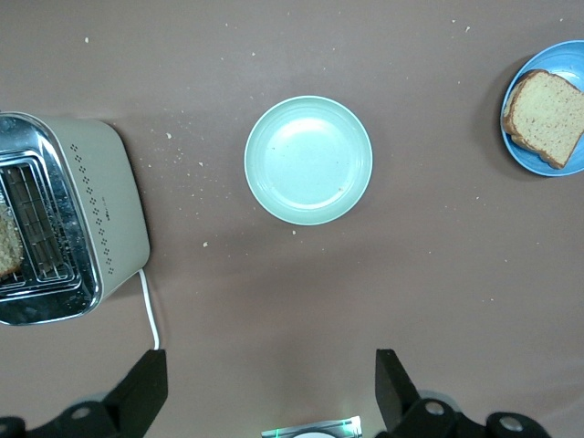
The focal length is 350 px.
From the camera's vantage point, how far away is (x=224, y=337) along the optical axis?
636mm

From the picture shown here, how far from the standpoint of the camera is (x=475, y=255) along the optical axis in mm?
610

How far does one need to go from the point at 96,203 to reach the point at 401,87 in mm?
465

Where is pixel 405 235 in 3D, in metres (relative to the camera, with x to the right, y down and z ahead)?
(0.188, 0.022, 0.599)

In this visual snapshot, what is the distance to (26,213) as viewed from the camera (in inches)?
15.74

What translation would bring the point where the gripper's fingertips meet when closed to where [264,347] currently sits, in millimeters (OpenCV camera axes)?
(-46, 164, 478)

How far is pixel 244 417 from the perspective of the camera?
0.676 metres

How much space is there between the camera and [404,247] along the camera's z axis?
1.982ft

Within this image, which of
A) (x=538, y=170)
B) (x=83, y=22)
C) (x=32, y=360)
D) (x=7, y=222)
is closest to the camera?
(x=7, y=222)

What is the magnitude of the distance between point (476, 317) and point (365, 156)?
362 mm

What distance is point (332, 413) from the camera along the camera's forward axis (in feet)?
2.224

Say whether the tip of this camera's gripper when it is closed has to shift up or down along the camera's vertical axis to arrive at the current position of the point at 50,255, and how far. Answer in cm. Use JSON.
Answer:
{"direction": "up", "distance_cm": 2.4}

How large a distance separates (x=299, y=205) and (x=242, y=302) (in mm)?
200

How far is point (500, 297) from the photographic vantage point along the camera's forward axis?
24.76 inches

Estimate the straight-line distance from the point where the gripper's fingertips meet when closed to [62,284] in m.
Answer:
0.367

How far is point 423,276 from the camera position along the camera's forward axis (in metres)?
0.617

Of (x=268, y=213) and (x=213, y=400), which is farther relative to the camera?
(x=213, y=400)

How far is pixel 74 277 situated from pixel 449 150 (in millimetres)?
563

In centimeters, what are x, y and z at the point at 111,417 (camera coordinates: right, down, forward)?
(-5.6, 6.0, 10.8)

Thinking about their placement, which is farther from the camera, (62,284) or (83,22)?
(83,22)

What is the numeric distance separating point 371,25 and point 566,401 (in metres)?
0.778

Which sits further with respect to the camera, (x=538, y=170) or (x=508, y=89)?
(x=538, y=170)

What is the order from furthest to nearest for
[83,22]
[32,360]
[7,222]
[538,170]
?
[32,360]
[538,170]
[83,22]
[7,222]

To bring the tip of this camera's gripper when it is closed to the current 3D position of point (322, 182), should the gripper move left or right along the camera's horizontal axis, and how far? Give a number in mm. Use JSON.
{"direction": "right", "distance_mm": 55}

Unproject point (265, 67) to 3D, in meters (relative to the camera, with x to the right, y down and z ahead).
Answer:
(-0.044, -0.235, 0.534)

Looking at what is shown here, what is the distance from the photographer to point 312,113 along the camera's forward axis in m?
0.541

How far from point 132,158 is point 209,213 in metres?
0.148
